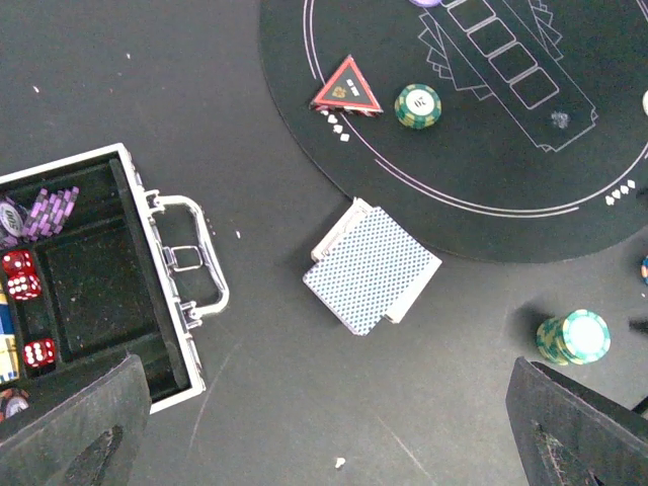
(1) By how much does the camera's distance to the spot at pixel 478,36 exceed its distance to the spot at pixel 155,257? [m] Format: JSON
Solution: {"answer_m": 0.118}
(2) From this vantage point, how far off is the spot at pixel 528,67? [m] Format: JSON
Solution: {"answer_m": 0.412}
(3) How far is the case at 162,284 from where the picture was taken? [m] Format: JSON
Solution: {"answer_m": 0.293}
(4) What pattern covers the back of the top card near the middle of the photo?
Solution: small dark dots on white
(5) Please tell me the depth of the cards at 373,268 as seen from the camera. [m] Format: JSON
Solution: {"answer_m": 0.309}
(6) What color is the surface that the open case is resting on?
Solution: dark gray
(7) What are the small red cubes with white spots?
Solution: dice
